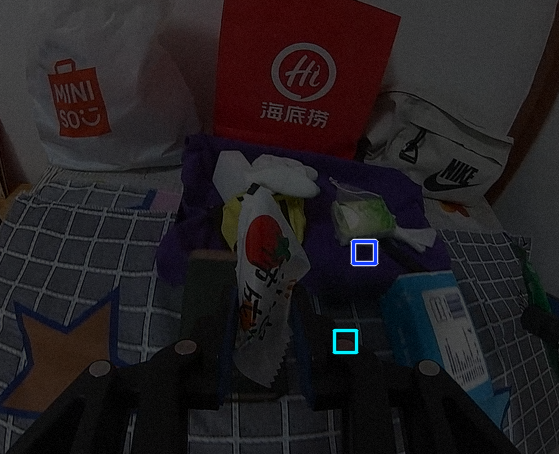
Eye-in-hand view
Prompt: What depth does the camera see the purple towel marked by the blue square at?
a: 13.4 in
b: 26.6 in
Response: a

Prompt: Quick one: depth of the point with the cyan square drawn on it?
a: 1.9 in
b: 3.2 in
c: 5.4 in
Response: b

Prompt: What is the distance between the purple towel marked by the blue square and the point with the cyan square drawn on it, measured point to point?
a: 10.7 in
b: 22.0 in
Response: a

